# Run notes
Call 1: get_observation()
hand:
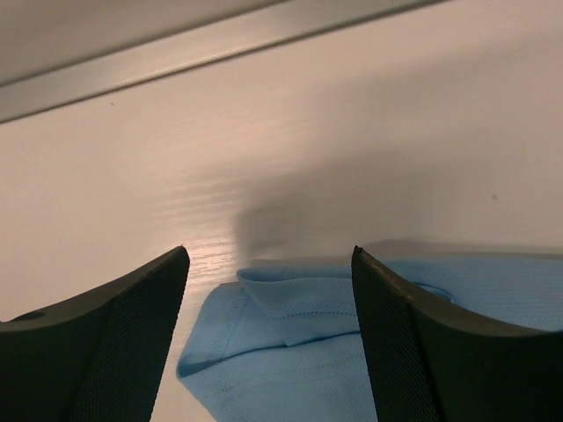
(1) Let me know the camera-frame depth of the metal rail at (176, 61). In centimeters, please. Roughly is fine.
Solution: approximately 20 centimeters
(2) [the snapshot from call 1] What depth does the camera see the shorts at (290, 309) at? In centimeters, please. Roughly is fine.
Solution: approximately 19 centimeters
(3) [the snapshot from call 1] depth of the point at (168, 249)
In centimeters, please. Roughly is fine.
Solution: approximately 20 centimeters
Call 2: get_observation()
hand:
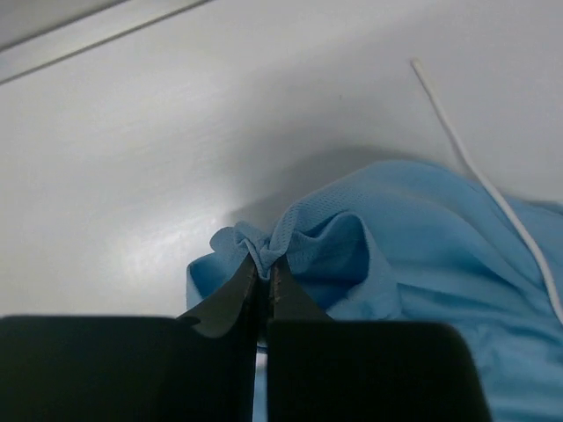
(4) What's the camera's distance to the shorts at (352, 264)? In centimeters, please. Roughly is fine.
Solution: approximately 22 centimeters
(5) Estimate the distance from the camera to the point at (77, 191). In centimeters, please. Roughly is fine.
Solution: approximately 28 centimeters
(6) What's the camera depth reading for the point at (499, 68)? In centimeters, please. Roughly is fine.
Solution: approximately 28 centimeters
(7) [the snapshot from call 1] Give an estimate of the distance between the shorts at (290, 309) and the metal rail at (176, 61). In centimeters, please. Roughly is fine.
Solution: approximately 15 centimeters
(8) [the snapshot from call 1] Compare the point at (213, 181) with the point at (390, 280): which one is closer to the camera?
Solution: the point at (390, 280)
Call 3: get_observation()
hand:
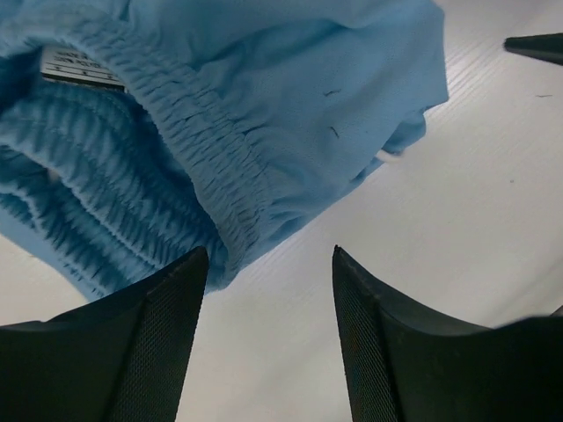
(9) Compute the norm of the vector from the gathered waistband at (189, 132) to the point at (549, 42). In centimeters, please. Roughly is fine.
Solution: approximately 14 centimeters
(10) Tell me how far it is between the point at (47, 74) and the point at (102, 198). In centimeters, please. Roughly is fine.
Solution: approximately 5 centimeters
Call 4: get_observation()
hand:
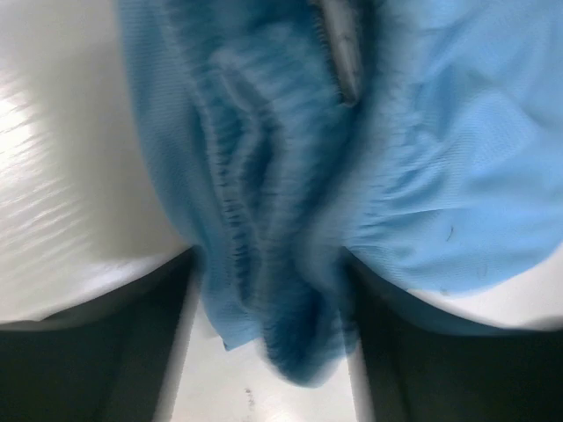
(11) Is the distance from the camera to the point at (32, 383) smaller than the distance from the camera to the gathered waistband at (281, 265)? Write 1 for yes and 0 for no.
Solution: 1
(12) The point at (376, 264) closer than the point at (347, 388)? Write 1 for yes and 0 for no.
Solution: 1
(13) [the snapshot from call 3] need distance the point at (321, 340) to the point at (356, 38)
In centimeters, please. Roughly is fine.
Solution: approximately 24 centimeters
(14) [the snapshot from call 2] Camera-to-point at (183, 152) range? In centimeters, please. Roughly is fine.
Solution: approximately 28 centimeters
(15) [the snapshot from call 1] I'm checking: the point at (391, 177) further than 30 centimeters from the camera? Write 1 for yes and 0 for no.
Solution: 0
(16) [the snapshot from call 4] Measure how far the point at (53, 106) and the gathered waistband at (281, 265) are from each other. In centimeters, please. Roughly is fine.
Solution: approximately 9 centimeters
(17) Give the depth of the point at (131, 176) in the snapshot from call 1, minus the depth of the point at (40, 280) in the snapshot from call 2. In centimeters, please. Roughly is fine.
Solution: -8 centimeters
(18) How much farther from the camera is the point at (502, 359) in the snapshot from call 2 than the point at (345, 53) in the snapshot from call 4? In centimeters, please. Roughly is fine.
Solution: 19 centimeters
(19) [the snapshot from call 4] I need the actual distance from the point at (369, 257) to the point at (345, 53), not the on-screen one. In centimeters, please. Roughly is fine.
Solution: approximately 10 centimeters
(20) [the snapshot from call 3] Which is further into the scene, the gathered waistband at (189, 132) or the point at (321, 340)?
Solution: the point at (321, 340)
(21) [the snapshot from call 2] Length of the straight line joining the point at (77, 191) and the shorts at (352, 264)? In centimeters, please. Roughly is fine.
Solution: approximately 22 centimeters
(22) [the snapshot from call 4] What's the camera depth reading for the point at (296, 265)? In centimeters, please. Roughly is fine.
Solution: approximately 13 centimeters
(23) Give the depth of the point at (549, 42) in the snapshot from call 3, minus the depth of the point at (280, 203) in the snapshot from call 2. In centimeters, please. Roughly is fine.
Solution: -16 centimeters
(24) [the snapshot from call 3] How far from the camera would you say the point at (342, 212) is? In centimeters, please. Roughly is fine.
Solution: approximately 27 centimeters
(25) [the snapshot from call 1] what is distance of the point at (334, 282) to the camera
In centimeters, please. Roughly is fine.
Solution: approximately 19 centimeters
